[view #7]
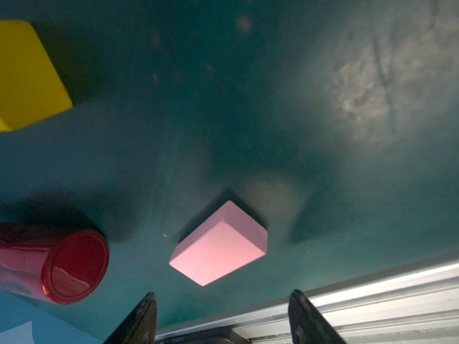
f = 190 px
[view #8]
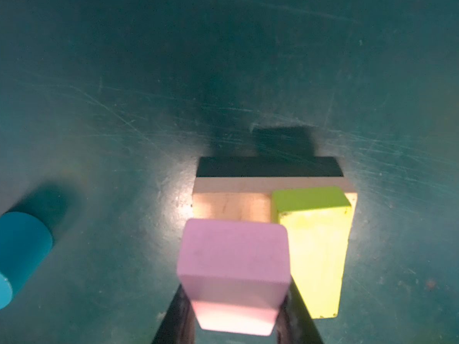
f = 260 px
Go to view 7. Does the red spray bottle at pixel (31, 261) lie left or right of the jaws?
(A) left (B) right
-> (A)
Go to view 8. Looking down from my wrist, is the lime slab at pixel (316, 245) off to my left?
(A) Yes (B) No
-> (B)
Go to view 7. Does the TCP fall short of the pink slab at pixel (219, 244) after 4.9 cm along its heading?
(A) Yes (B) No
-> (B)
